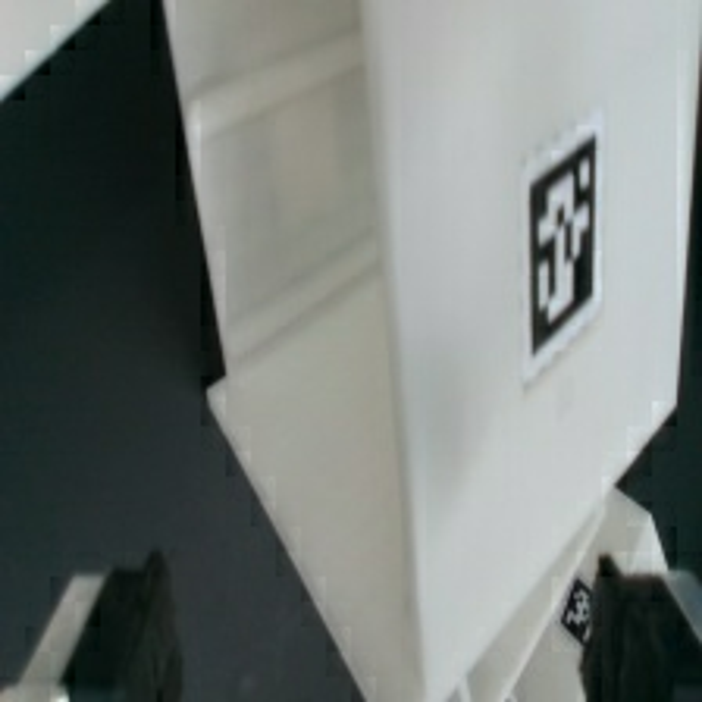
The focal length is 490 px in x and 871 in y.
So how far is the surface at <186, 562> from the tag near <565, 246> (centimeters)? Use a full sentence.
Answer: Between the surface at <186, 562> and the tag near <565, 246>, the distance is 14.8 centimeters.
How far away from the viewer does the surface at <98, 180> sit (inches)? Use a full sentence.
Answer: Relative to the camera, the surface at <98, 180> sits at a depth of 5.9 inches.
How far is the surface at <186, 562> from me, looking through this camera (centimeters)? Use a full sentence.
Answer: The distance from the camera to the surface at <186, 562> is 18.6 centimeters.
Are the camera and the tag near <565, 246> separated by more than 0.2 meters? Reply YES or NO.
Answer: NO
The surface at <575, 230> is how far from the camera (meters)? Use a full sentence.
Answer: The surface at <575, 230> has a depth from the camera of 0.099 meters.
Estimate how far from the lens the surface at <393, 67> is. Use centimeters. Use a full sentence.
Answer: The estimated depth of the surface at <393, 67> from the camera is 6.9 centimeters.
